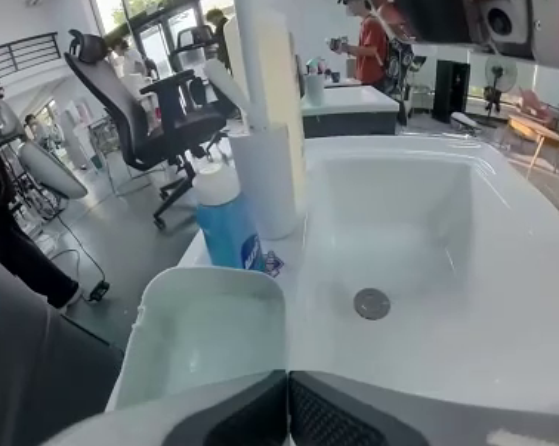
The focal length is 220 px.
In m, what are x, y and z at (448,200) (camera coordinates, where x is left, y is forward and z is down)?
(-0.317, 0.365, -0.054)

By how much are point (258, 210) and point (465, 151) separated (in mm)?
411

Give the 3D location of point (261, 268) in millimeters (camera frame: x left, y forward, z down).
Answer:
(16, 193, 40)

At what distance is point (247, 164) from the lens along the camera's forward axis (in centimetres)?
19.5

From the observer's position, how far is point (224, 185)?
13.3cm

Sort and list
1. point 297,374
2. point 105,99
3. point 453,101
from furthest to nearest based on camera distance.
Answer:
1. point 453,101
2. point 105,99
3. point 297,374

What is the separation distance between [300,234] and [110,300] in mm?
1133

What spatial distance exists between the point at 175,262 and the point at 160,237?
0.951ft

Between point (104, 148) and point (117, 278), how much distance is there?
9.501 ft

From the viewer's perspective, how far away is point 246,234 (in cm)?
15.8

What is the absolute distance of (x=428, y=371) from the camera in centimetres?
22.9

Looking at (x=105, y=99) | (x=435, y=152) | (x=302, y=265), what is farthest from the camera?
(x=105, y=99)

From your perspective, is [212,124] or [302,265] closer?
[302,265]

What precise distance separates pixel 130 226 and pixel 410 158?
1.626 m

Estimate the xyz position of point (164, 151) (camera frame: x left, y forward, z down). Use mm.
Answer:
(587, 1086, -386)

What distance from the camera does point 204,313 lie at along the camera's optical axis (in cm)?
13.3

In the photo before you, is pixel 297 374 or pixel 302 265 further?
pixel 302 265

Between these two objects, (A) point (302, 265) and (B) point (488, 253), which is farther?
(B) point (488, 253)

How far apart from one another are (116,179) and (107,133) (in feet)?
3.603

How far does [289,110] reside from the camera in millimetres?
250

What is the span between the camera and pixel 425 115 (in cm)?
314.2

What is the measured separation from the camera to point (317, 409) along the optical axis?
0.227ft

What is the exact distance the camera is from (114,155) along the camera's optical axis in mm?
3087
